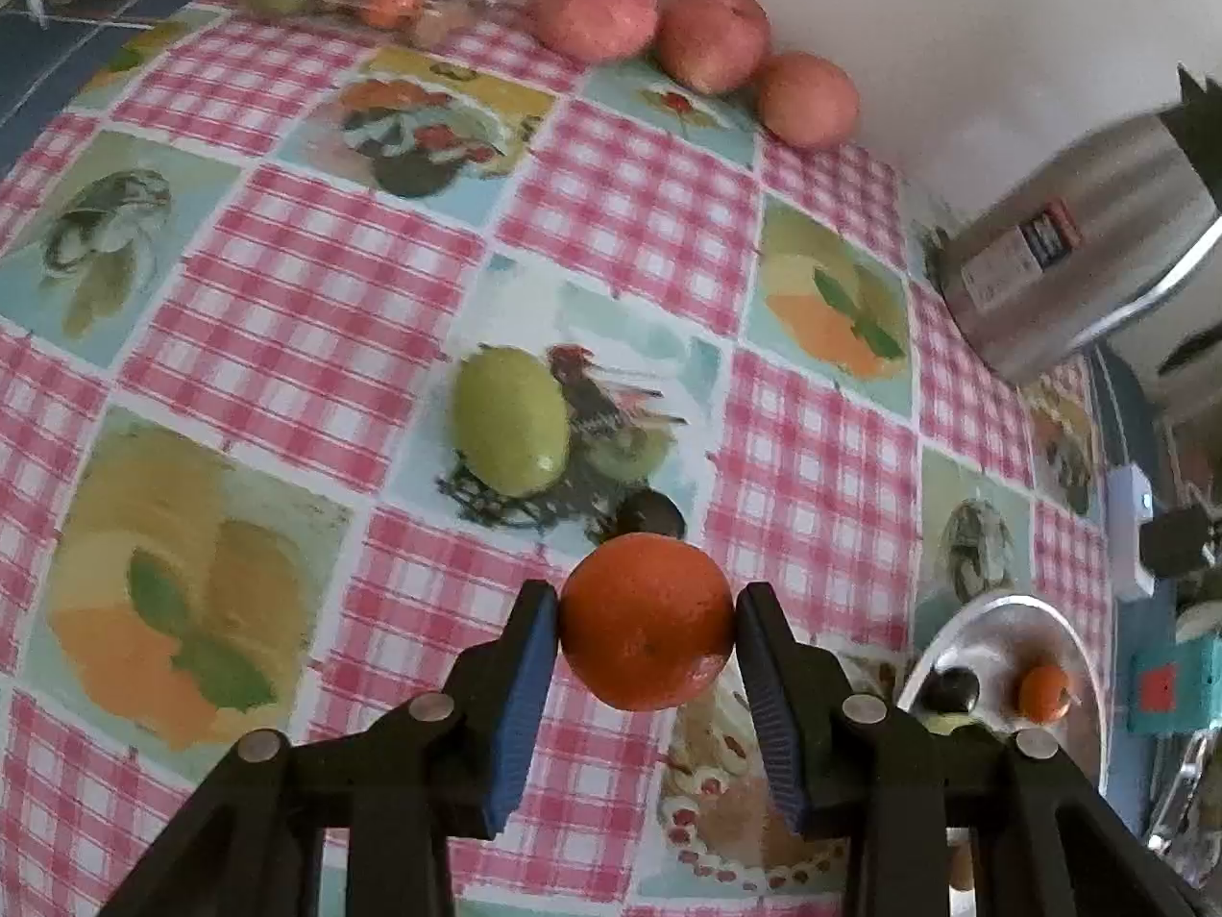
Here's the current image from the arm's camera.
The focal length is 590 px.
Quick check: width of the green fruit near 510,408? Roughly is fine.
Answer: About 4 cm.
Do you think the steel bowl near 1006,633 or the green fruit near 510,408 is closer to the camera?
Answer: The green fruit.
